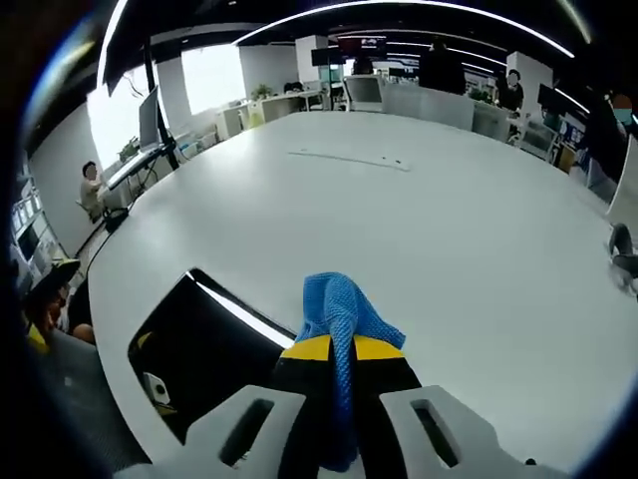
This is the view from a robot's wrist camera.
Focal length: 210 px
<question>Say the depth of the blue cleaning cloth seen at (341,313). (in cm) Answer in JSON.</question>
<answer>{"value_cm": 11.1}</answer>
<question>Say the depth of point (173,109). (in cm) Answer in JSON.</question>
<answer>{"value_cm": 283.7}</answer>
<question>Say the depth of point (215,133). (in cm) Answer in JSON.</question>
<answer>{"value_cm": 388.2}</answer>
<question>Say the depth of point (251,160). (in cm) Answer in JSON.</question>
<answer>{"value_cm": 48.8}</answer>
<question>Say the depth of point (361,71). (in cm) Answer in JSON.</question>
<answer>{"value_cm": 149.7}</answer>
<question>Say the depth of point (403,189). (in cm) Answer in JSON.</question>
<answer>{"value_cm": 31.9}</answer>
